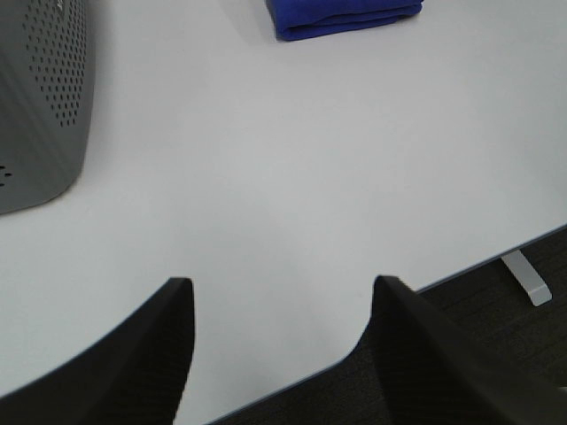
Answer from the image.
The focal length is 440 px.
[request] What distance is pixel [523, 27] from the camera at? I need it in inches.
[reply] 21.8 in.
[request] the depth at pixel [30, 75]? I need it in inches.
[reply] 13.0 in from the camera.
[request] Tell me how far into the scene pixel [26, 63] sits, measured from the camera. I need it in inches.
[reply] 12.8 in.
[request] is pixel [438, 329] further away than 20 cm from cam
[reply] No.
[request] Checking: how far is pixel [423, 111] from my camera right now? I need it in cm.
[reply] Close to 47.7 cm.
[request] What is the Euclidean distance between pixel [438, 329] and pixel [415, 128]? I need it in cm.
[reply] Roughly 40.2 cm.
